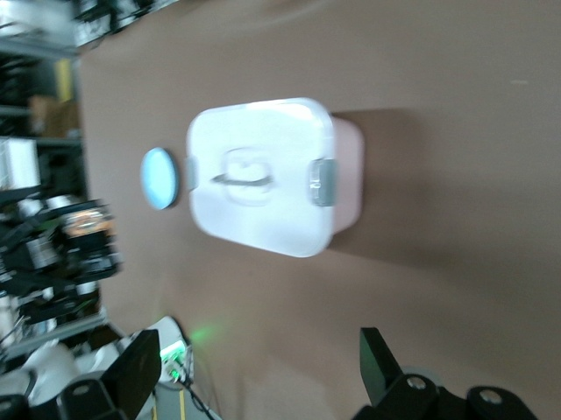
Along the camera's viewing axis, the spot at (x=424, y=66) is 0.506 m out.
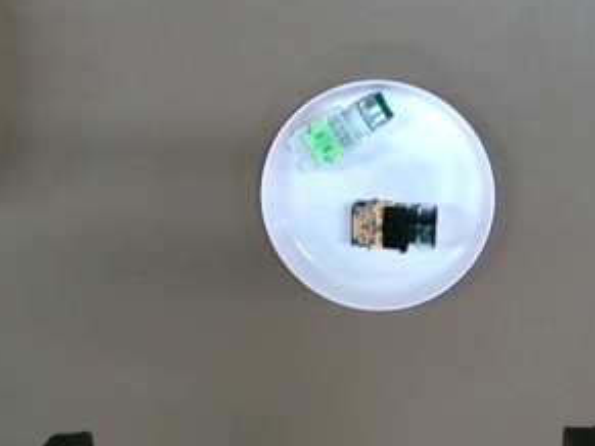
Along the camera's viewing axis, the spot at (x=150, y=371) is 0.712 m out.
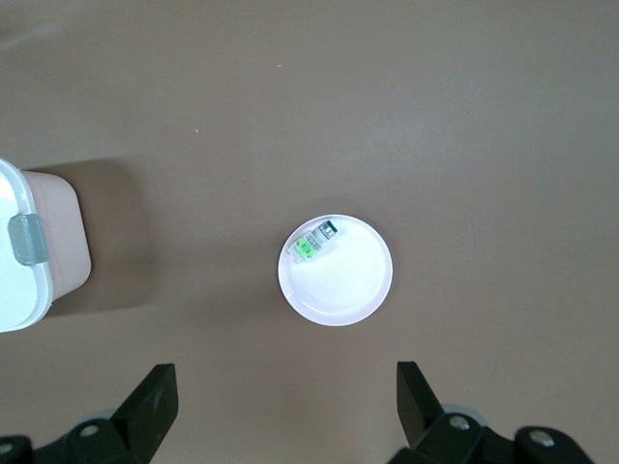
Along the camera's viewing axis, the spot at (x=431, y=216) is 0.602 m out.
